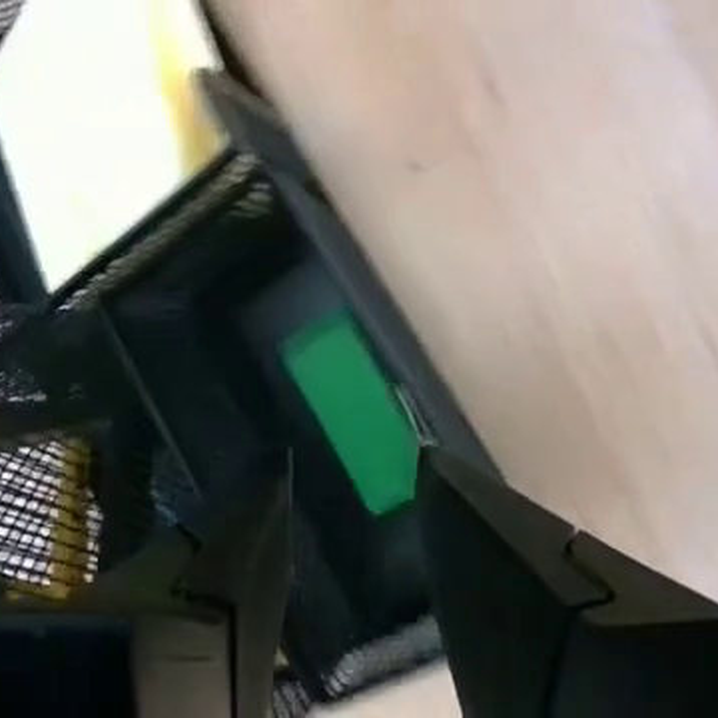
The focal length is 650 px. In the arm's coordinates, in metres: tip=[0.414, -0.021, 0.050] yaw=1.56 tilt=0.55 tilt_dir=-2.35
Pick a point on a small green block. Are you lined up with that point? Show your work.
Small green block: pixel (350, 417)
Spot straight below the gripper: (424, 450)
Gap right in the picture ≈ -0.015 m
Gap up in the picture ≈ 0.008 m
Picture right, in the arm's axes = (cos(yaw), sin(yaw)) = (cos(1.56), sin(1.56)) = (0.011, 1.000)
Picture up, in the arm's axes = (-sin(yaw), cos(yaw)) = (-1.000, 0.011)
Move = gap right × picture right + gap up × picture up = -0.015 × (0.011, 1.000) + 0.008 × (-1.000, 0.011) = (-0.008, -0.015) m
New position = tip + move = (0.414, -0.021) + (-0.008, -0.015) = (0.406, -0.036) m
Length of the move = √((-0.008)² + (-0.015)²) = 0.017 m
Lined up (within 0.02 m)? 0.017 < 0.02, so yes
